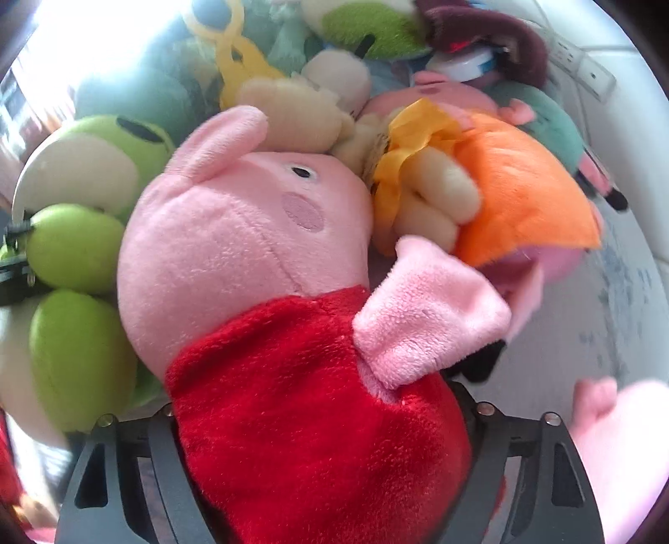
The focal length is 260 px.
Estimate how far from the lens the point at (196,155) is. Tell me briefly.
Around 68 mm.
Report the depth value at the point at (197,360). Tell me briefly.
61 mm or so.
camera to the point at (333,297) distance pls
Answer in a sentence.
It's roughly 71 mm from the lens.
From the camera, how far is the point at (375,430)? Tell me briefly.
Approximately 54 mm.
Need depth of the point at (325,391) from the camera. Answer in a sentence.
The camera is 60 mm from the point at (325,391).
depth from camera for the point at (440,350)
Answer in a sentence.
The camera is 60 mm from the point at (440,350).
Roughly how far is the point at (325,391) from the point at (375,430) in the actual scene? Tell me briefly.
Just about 16 mm.
